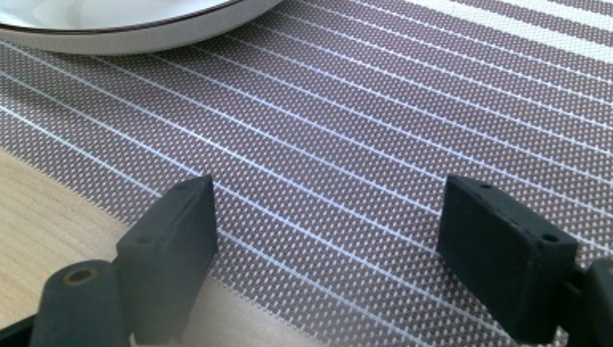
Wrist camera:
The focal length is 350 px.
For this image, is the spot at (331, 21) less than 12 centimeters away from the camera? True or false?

False.

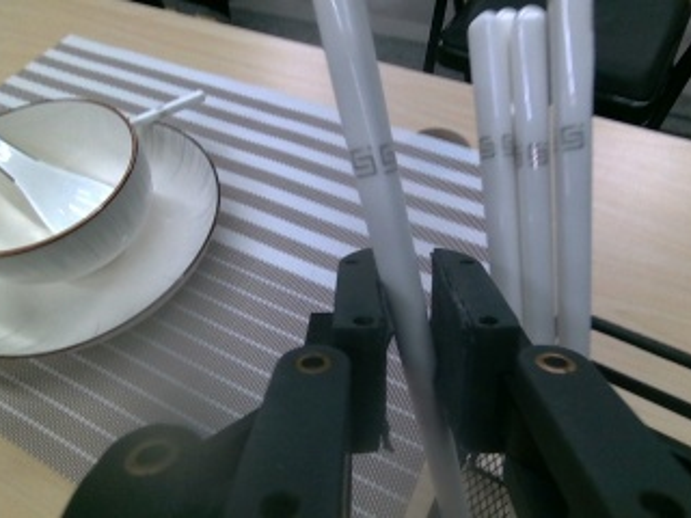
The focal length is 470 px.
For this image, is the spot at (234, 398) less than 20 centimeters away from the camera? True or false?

False.

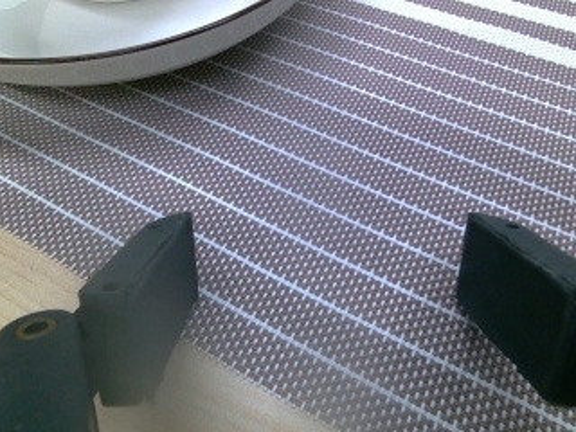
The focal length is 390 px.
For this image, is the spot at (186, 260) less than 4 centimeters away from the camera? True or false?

False.

